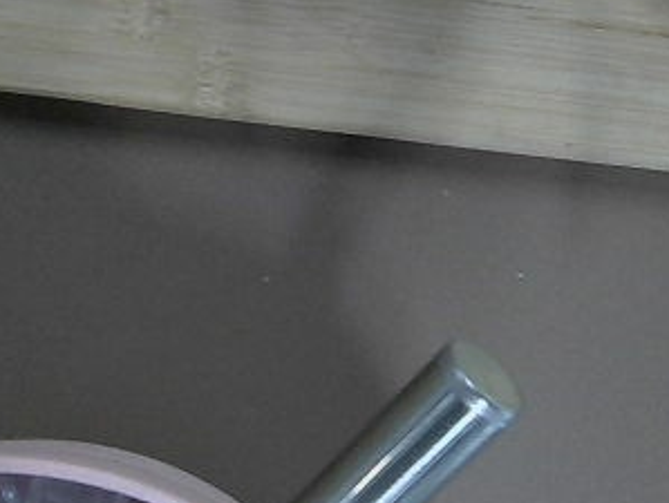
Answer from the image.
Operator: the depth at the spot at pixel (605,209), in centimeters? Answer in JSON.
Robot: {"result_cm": 31.8}
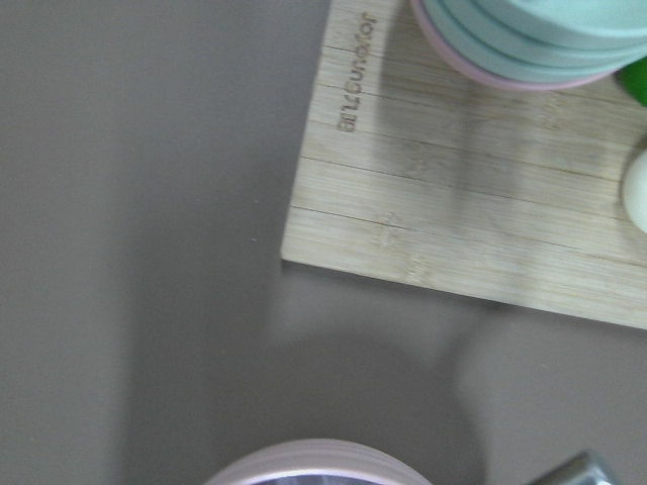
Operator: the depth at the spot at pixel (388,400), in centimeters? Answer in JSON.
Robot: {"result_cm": 31.2}
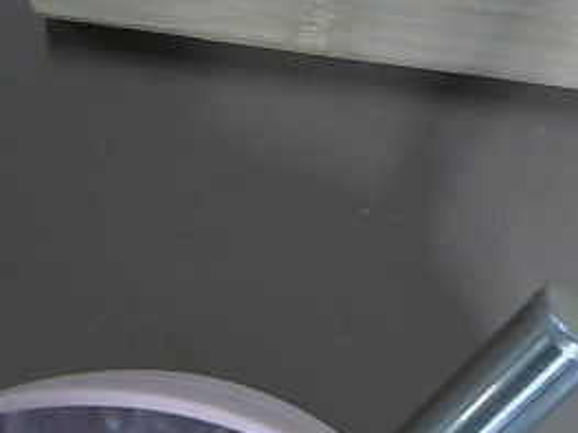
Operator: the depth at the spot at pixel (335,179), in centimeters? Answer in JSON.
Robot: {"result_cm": 32.4}
